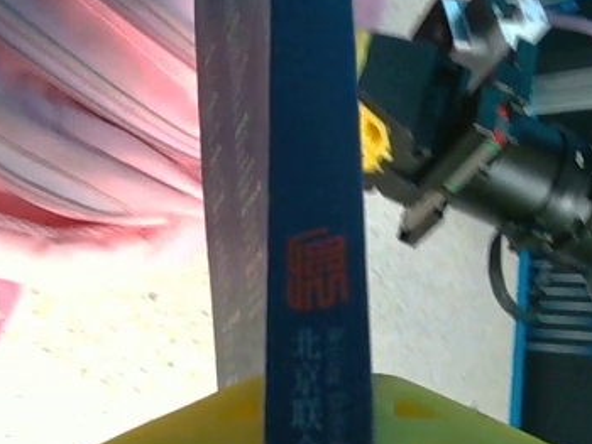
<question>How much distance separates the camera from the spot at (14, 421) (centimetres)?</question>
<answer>Approximately 28.6 centimetres.</answer>
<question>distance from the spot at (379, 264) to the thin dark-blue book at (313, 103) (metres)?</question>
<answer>Just about 0.483 metres.</answer>
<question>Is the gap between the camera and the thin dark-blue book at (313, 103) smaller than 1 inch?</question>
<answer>No.</answer>
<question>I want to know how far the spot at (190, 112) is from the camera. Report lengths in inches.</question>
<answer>Roughly 10.4 inches.</answer>
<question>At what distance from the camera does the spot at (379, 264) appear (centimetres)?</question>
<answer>Depth: 54.3 centimetres.</answer>
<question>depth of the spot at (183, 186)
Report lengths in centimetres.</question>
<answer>Depth: 27.1 centimetres.</answer>
